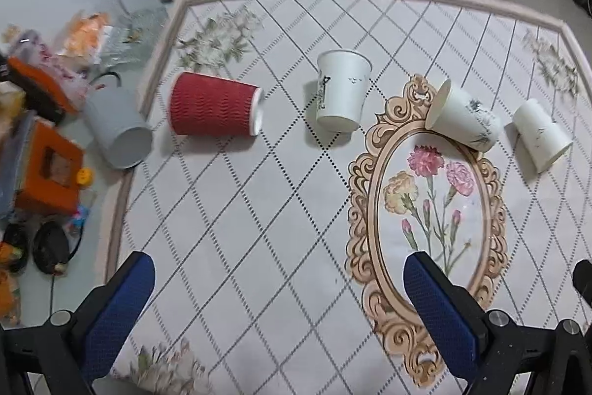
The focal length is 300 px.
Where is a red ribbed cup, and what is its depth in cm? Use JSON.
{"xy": [205, 105], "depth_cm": 35.1}
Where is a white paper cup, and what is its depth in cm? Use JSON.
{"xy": [345, 71], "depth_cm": 34.5}
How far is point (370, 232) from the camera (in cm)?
33.5
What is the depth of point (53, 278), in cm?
37.3
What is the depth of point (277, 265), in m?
0.34
